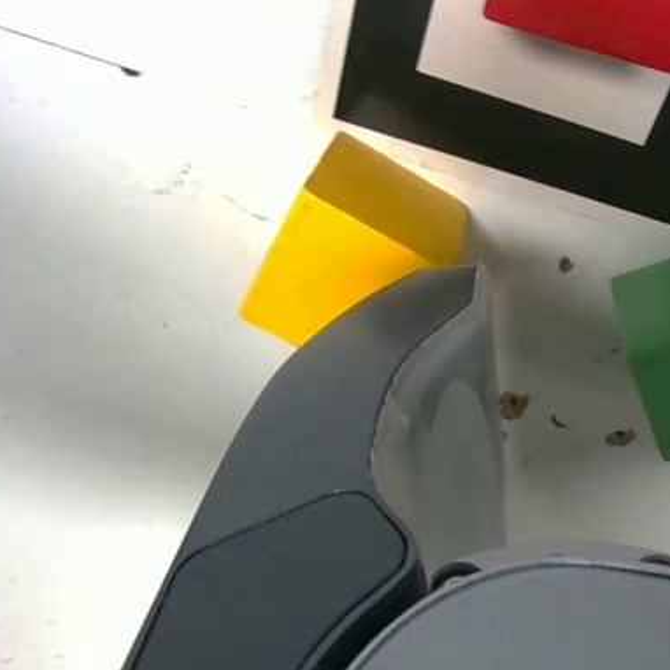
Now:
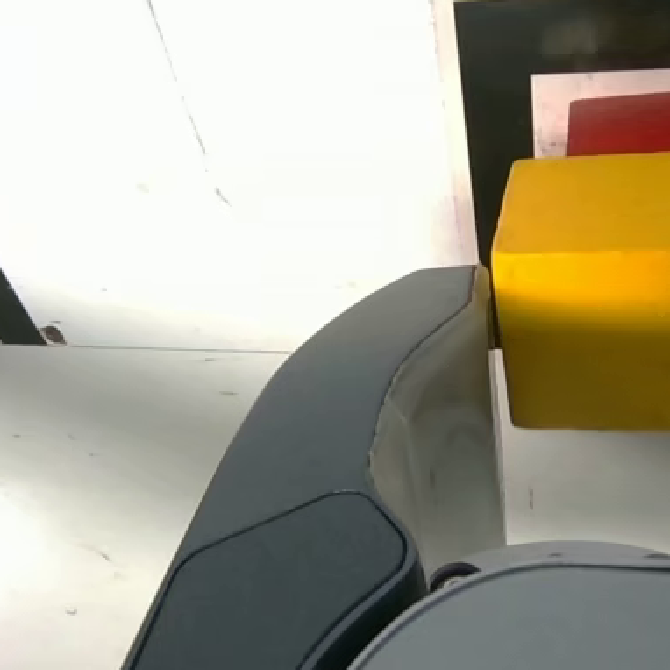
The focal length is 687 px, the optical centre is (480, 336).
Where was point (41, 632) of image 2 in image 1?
out of view
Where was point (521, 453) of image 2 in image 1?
hidden
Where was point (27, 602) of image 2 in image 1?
out of view
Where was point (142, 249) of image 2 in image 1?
out of view
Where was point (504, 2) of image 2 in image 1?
out of view
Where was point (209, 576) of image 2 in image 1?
on the gripper
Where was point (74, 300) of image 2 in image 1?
out of view
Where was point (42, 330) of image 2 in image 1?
out of view
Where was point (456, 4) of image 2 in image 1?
out of view
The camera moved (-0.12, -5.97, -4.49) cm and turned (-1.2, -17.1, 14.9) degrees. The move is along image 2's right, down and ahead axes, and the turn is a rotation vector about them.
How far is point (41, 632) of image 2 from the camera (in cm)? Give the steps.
In image 1: out of view, so can't triangulate
Estimated depth ≈ 41.2 cm
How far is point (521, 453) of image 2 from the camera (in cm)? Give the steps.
In image 1: hidden, so can't triangulate
Estimated depth ≈ 25.6 cm
